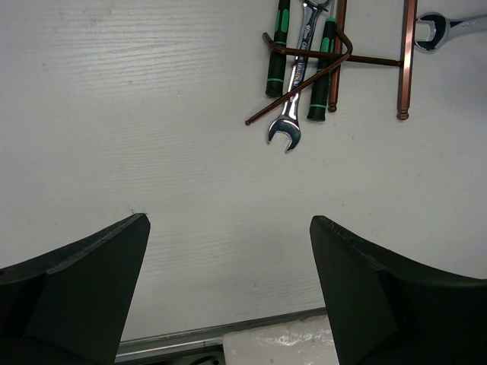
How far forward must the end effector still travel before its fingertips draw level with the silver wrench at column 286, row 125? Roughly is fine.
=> 16 centimeters
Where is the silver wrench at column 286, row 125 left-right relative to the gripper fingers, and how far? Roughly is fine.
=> 5 centimeters right
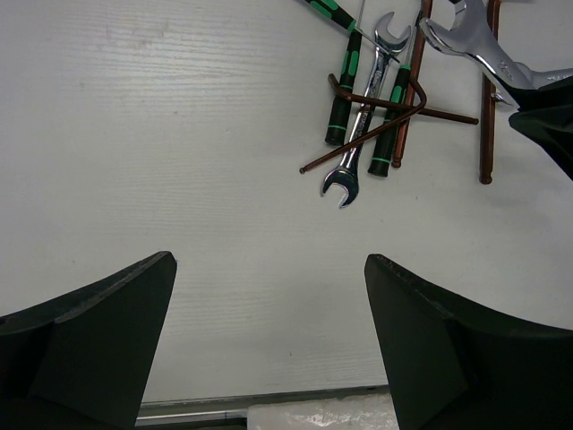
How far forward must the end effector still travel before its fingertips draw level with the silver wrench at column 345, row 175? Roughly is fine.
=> 15 centimeters
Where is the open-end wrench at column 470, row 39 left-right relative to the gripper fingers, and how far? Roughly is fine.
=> 13 centimeters right
